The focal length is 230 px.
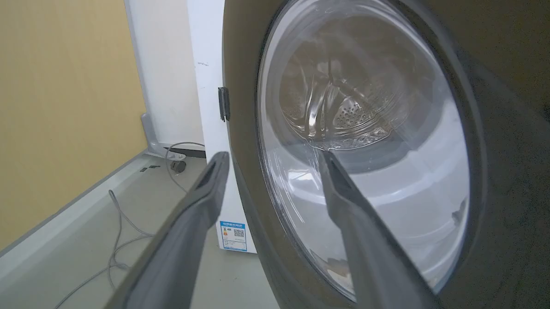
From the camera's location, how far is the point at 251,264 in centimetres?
65.4

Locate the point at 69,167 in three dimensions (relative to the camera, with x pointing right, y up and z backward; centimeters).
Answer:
(-70.1, -4.6, -75.3)

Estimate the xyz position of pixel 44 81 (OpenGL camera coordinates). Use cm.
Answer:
(-69.1, 21.7, -63.6)

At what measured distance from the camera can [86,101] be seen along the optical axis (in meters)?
0.774

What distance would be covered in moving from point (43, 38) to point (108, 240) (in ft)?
2.122

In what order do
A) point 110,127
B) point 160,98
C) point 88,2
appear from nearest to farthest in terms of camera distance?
point 88,2, point 110,127, point 160,98

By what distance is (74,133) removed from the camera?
0.752 metres

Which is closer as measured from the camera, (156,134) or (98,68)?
(98,68)

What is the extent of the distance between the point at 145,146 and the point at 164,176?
185mm

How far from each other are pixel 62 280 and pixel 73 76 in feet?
2.040

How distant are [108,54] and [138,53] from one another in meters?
0.145

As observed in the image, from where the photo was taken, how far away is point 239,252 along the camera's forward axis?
0.689 m

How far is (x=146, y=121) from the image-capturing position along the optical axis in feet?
3.435

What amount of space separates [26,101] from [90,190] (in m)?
0.368

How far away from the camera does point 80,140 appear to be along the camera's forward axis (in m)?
0.776

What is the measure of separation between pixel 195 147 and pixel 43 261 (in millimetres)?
662

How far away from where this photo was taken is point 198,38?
38.7 centimetres

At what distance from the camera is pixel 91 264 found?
0.654 meters

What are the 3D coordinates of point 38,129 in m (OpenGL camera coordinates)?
(-0.709, 0.073, -0.647)

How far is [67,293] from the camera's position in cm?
57.8

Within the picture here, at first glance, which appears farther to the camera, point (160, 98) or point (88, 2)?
point (160, 98)

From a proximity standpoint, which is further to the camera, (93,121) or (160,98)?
(160,98)

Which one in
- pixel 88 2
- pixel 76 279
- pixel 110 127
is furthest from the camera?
pixel 110 127
